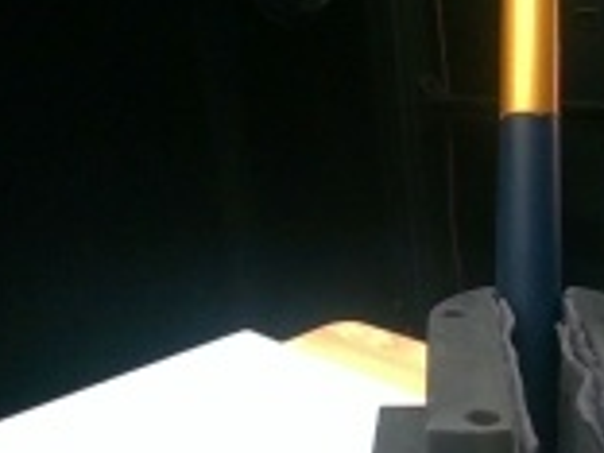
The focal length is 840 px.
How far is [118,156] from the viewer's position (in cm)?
130.6

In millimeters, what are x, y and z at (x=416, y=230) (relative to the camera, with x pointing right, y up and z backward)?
(212, -8, -1540)

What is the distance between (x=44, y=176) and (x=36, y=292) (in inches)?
6.35

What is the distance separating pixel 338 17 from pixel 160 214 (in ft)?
1.564

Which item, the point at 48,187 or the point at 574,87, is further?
the point at 574,87

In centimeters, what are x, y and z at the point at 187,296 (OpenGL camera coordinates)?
(-17.5, -11.4, -139.7)

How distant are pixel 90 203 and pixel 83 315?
16.3 cm

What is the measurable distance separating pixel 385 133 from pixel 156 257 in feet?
1.510

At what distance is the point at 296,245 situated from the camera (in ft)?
4.978

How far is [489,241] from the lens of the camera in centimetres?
164.4

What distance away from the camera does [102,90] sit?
1.288 metres

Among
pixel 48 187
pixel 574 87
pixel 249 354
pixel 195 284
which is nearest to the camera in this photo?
pixel 249 354

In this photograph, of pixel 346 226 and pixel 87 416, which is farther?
pixel 346 226

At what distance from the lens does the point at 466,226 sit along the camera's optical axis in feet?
5.280

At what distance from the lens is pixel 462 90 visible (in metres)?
1.535

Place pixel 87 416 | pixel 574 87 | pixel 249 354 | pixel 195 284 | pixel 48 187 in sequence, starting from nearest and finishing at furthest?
pixel 87 416, pixel 249 354, pixel 48 187, pixel 195 284, pixel 574 87

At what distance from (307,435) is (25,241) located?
31.76 inches

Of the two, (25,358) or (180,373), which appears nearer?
(180,373)

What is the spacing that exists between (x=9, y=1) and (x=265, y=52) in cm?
39.3

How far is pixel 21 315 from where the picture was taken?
1242mm

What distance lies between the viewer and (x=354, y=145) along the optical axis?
1572 millimetres

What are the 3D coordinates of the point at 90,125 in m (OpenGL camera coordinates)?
(-0.288, 0.138, -1.280)

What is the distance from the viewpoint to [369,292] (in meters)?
1.626
